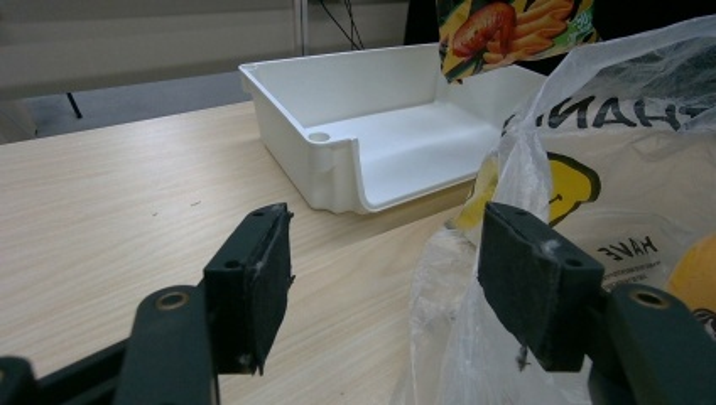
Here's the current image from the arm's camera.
Operator: What's the distance from my viewpoint to the surface at 184,145?
[A] 19.0 centimeters
[B] 39.6 centimeters
Robot: B
Operator: Estimate the distance between the camera and the surface at 654,39.
[A] 9.2 centimeters
[B] 4.6 centimeters
[C] 2.3 centimeters
[D] 18.4 centimeters
Robot: D
Operator: Is the surface at 134,198 at a shallower depth than the surface at 343,336?
[A] No
[B] Yes
Robot: A
